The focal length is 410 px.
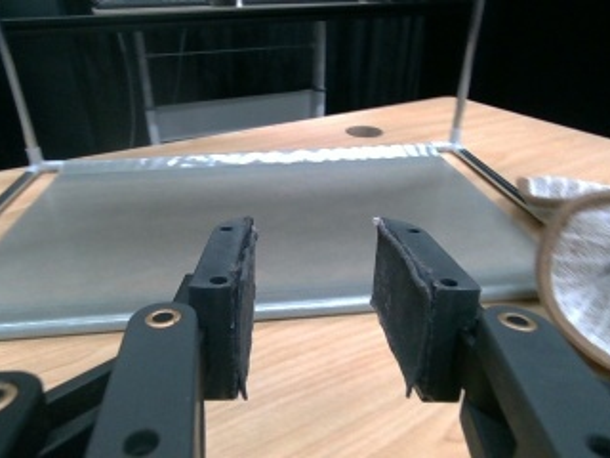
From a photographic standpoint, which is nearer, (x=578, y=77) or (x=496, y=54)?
(x=578, y=77)

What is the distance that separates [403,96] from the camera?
2451 millimetres

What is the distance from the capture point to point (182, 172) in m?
0.44

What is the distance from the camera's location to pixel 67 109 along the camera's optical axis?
4.293 feet

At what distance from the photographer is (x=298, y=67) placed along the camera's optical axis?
184.1 cm

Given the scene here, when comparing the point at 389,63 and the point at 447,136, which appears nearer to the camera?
the point at 447,136

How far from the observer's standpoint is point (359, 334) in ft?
0.80

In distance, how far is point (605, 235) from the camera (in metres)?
0.24

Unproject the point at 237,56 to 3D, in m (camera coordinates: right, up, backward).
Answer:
(-0.290, 0.736, -1.740)

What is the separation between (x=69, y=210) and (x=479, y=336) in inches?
14.94

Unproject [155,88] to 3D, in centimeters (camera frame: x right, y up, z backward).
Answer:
(-61.2, 57.3, -164.3)

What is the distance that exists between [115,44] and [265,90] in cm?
64.2

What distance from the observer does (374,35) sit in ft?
7.14

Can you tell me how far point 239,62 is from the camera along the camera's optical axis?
1.75m

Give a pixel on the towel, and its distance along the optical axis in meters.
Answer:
(605,287), 0.246 meters

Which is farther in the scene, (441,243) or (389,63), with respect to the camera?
(389,63)

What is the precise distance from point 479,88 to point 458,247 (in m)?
1.32

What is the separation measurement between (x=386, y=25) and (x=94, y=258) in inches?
88.40
